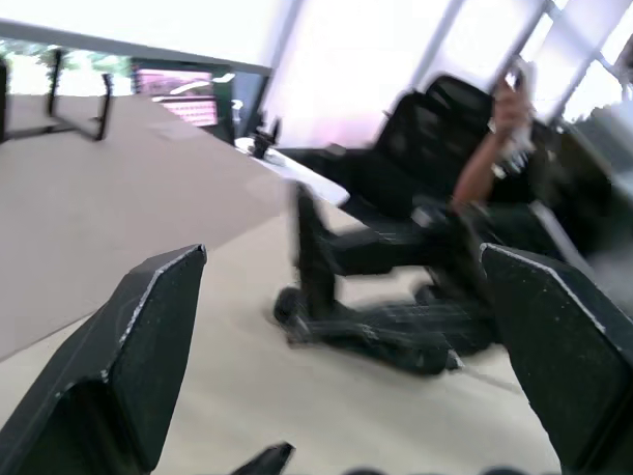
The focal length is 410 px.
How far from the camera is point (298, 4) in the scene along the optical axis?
123.4cm

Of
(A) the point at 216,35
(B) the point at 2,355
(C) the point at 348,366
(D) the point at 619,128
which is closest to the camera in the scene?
(D) the point at 619,128

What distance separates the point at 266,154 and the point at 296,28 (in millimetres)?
512

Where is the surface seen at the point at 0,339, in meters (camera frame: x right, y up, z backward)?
(-0.197, -0.064, -0.251)

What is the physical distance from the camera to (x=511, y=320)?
0.09m

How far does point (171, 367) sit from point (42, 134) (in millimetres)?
517

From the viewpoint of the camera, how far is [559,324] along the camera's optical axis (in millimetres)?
74

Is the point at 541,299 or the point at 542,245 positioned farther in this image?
the point at 542,245

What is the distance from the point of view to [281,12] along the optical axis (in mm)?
1165

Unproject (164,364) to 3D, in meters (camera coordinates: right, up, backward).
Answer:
(-0.028, -0.023, -0.075)

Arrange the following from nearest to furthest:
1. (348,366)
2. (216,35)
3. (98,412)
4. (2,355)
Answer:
(98,412), (2,355), (348,366), (216,35)

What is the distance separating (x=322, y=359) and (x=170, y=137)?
18.08 inches

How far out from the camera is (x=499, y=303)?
0.313 ft

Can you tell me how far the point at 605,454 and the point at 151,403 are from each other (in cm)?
7.5

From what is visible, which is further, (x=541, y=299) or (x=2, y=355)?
(x=2, y=355)

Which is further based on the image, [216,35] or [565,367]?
[216,35]

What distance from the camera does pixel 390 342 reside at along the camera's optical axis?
14.7cm

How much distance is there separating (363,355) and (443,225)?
0.22 metres

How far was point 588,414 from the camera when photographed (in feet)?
0.22

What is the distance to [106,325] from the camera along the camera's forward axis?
0.07 meters

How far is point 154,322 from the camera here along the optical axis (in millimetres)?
72

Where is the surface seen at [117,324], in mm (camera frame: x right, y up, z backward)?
(-32, -14, -65)
